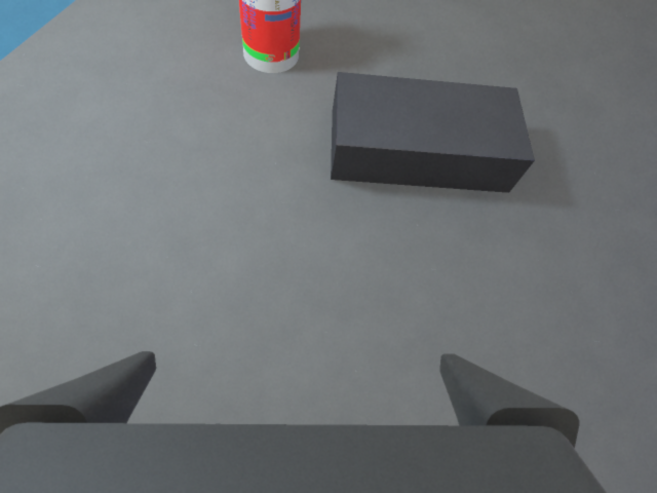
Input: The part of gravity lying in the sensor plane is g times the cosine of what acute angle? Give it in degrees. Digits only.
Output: 62
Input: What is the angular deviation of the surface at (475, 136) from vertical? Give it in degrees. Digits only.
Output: 90
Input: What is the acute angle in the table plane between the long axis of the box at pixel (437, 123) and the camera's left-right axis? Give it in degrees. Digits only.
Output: 1
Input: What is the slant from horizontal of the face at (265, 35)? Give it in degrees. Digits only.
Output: 90
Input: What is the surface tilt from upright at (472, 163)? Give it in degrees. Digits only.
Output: 0
